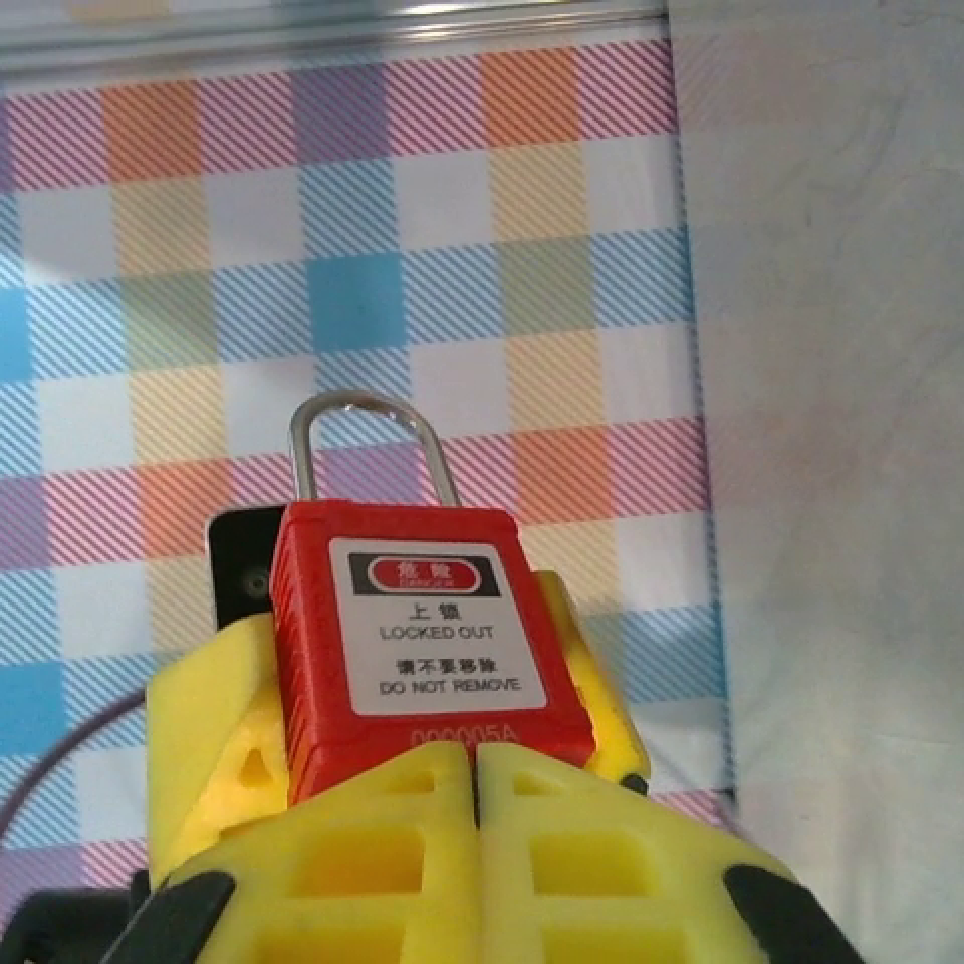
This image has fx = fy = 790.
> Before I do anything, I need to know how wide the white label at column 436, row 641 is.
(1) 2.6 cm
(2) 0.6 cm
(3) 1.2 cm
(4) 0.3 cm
(1) 2.6 cm
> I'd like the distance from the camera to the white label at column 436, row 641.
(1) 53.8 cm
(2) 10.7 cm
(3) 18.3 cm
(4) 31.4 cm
(2) 10.7 cm
